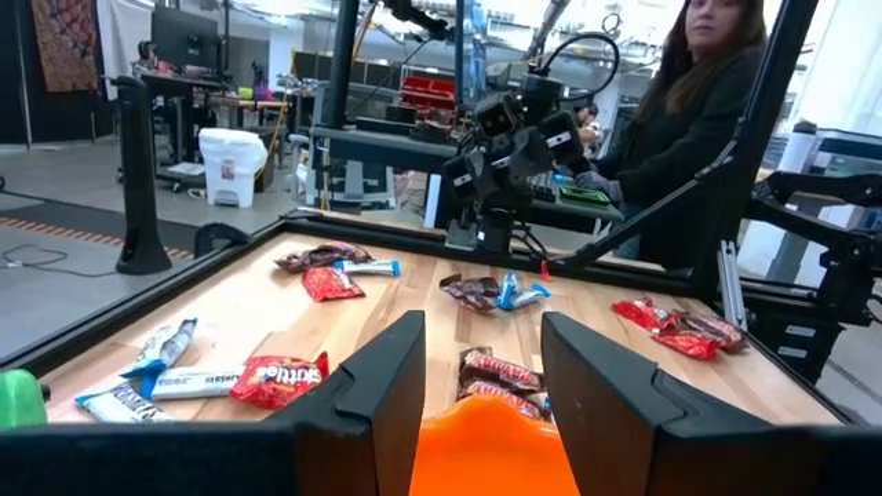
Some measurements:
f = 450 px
How far ahead of the fingertips is the brown candy bar near 483,367, measured along the gripper's pointing direction? Answer in centimeters. Reply in plain English. -> 25.7 cm in the pointing direction.
For the brown candy bar near 483,367, give the up-or-down offset from the gripper's boresight in the wrist image. Answer in centimeters. Reply in plain English. -> The brown candy bar near 483,367 is 18.6 cm down.
